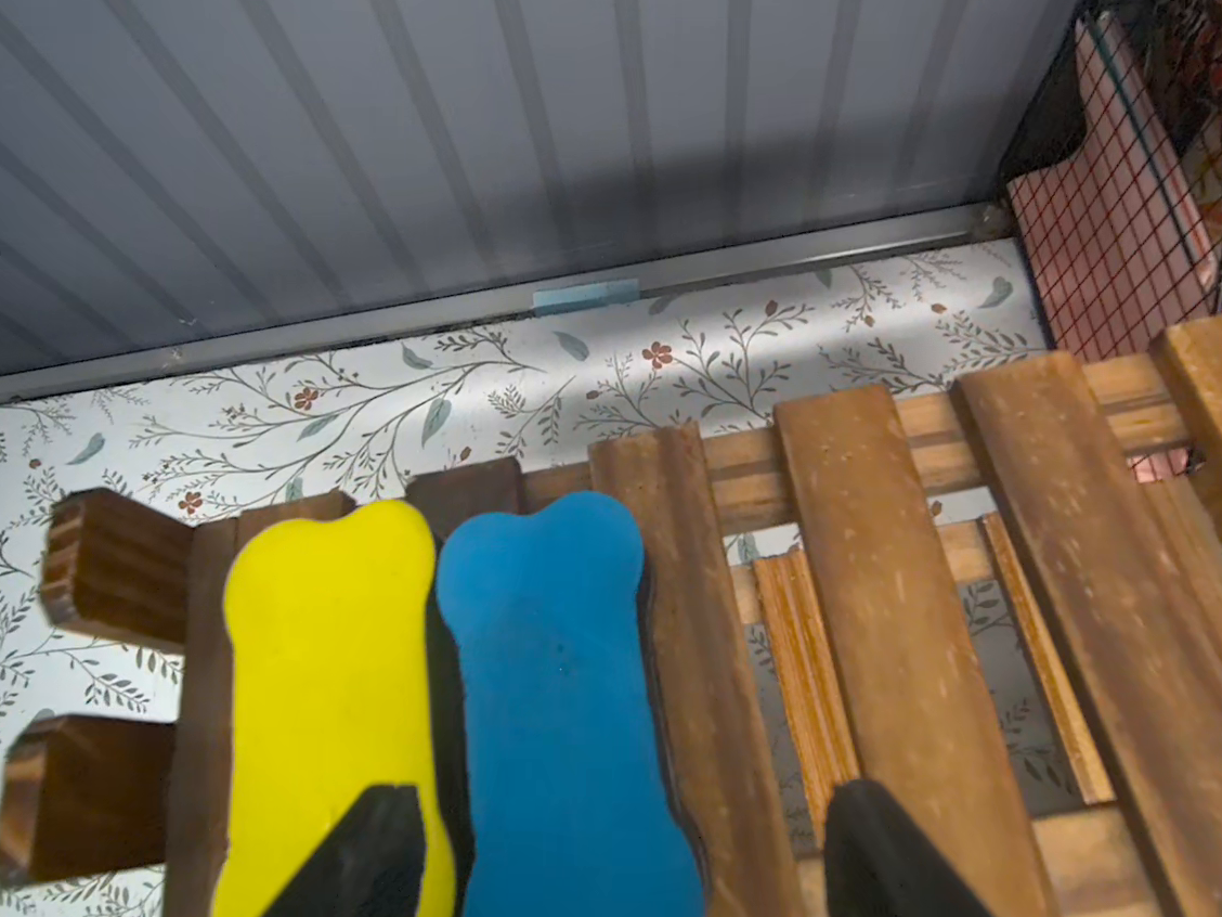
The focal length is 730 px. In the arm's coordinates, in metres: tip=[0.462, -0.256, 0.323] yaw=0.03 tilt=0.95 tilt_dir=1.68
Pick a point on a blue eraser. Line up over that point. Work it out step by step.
Blue eraser: pixel (564, 749)
Spot straight below the gripper: (626, 816)
Error right in the picture ≈ -0.010 m
Error up in the picture ≈ 0.009 m
Picture right, in the arm's axes = (cos(yaw), sin(yaw)) = (cos(0.03), sin(0.03)) = (1.000, 0.030)
Picture up, in the arm's axes = (-sin(yaw), cos(yaw)) = (-0.030, 1.000)
Move = error right * picture right + error up * picture up = -0.010 * (1.000, 0.030) + 0.009 * (-0.030, 1.000) = (-0.010, 0.009) m
Goal = tip + move = (0.462, -0.256) + (-0.010, 0.009) = (0.452, -0.247) m
Length of the move = sqrt((-0.010)^2 + 0.009^2) = 0.013 m
Lined up before the move (within 0.02 m)? 0.013 < 0.02, so yes
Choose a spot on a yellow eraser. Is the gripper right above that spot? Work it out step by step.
Yellow eraser: pixel (319, 713)
Spot straight below the gripper: (626, 816)
Error right in the picture ≈ -0.053 m
Error up in the picture ≈ 0.016 m
Picture right, in the arm's axes = (cos(yaw), sin(yaw)) = (cos(0.03), sin(0.03)) = (1.000, 0.030)
Picture up, in the arm's axes = (-sin(yaw), cos(yaw)) = (-0.030, 1.000)
Move = error right * picture right + error up * picture up = -0.053 * (1.000, 0.030) + 0.016 * (-0.030, 1.000) = (-0.053, 0.014) m
Goal = tip + move = (0.462, -0.256) + (-0.053, 0.014) = (0.409, -0.242) m
Length of the move = sqrt((-0.053)^2 + 0.014^2) = 0.055 m
Lined up (within 0.02 m)? 0.055 >= 0.02, so no
